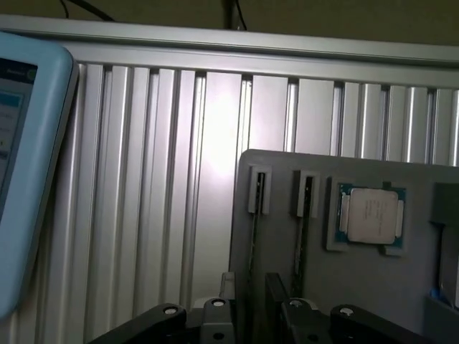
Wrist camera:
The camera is 9.5in above the table.
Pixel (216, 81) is 0.0in above the table.
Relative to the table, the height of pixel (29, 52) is 1.3in.
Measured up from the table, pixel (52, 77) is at 1.3in.
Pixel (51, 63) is 1.3in above the table.
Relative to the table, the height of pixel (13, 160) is 1.3in.
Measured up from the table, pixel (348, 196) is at 0.9in.
